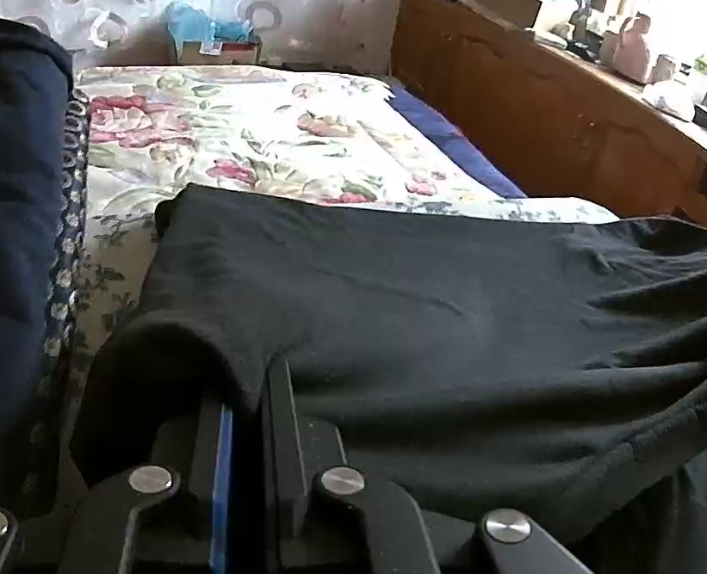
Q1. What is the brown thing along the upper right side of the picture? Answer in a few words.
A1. A wooden cabinet

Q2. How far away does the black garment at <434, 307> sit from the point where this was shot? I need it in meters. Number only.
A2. 0.224

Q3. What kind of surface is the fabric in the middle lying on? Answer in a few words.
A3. A bed with floral bedding

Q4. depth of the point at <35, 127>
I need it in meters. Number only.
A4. 0.209

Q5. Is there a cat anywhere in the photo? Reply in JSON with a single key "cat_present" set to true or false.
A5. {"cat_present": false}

